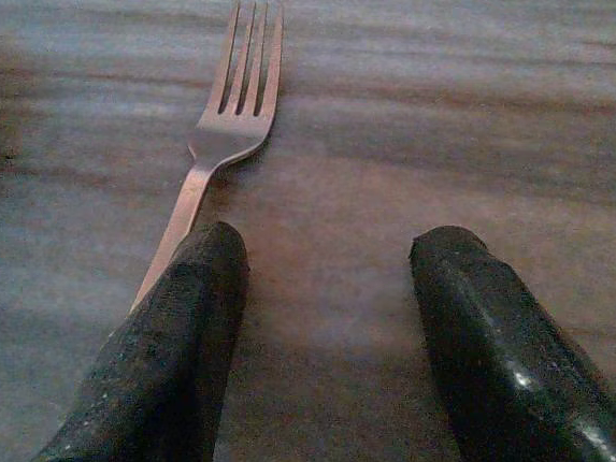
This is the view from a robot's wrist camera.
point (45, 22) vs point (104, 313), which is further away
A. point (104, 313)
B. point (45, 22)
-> B.
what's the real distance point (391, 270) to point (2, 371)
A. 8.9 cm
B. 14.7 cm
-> A.
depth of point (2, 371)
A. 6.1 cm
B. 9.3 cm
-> B.
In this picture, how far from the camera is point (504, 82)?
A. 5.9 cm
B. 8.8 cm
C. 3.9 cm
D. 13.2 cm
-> D.
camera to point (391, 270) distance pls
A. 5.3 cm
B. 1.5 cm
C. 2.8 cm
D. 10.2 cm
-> D.
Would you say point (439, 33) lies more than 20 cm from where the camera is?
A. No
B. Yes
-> A.
